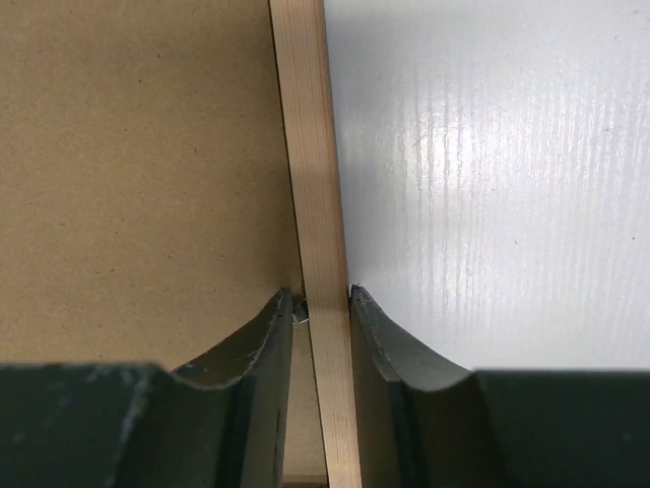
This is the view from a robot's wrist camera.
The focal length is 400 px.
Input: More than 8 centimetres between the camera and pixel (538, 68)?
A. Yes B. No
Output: A
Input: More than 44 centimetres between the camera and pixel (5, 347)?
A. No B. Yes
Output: A
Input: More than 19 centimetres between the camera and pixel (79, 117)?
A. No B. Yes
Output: A
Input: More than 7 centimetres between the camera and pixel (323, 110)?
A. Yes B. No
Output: A
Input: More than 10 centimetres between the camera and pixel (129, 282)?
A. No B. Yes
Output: B
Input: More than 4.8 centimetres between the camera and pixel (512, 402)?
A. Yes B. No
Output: B
